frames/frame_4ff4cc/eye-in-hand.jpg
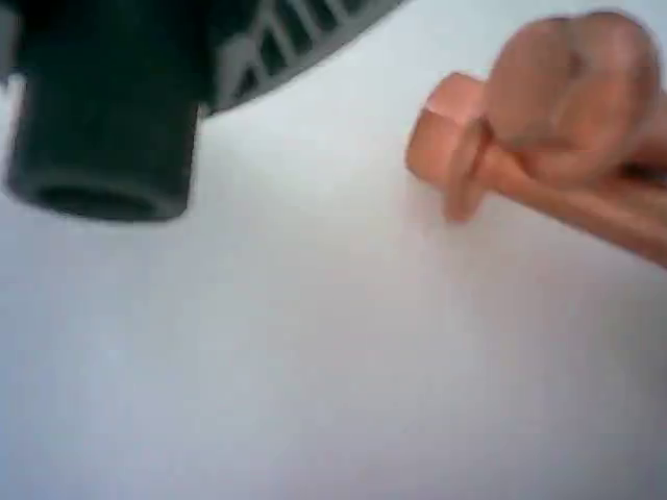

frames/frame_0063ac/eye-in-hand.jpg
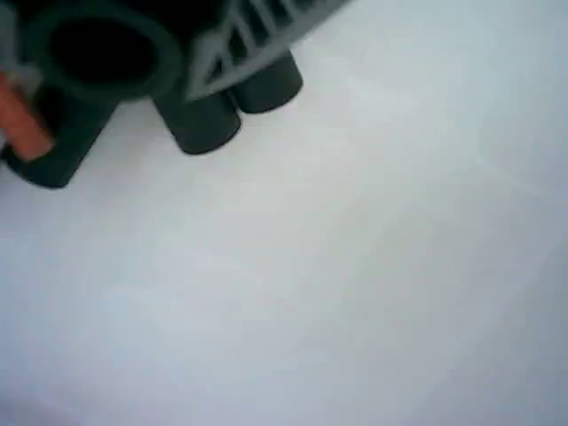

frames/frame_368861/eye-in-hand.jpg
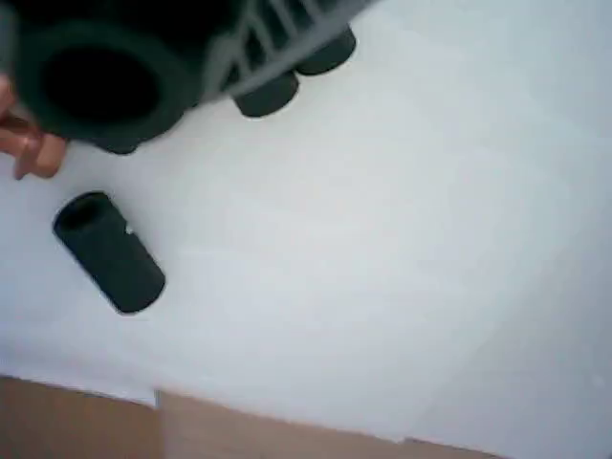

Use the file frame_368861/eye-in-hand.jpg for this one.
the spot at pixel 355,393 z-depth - 21.3 cm
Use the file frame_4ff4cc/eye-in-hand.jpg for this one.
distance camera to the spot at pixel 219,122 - 13.9 cm
